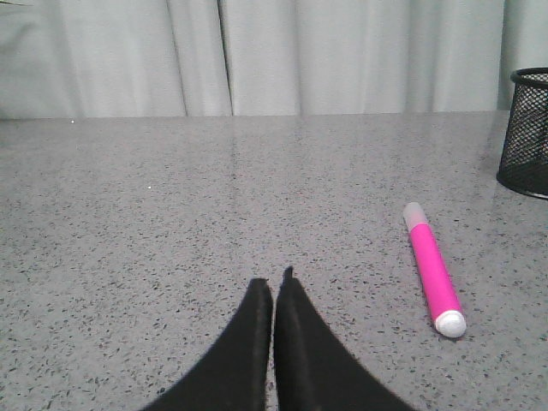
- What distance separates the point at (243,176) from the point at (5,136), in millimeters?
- Approximately 375 millimetres.
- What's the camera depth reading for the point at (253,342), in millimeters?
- Approximately 80 millimetres.
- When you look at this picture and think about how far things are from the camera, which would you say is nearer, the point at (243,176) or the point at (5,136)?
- The point at (243,176).
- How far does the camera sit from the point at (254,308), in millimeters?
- Approximately 93 millimetres.
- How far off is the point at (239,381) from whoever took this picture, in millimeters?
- Approximately 67 millimetres.
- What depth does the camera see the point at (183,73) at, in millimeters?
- Approximately 639 millimetres.
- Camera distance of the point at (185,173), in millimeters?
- Approximately 440 millimetres.
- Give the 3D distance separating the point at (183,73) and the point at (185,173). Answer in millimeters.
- Approximately 258 millimetres.
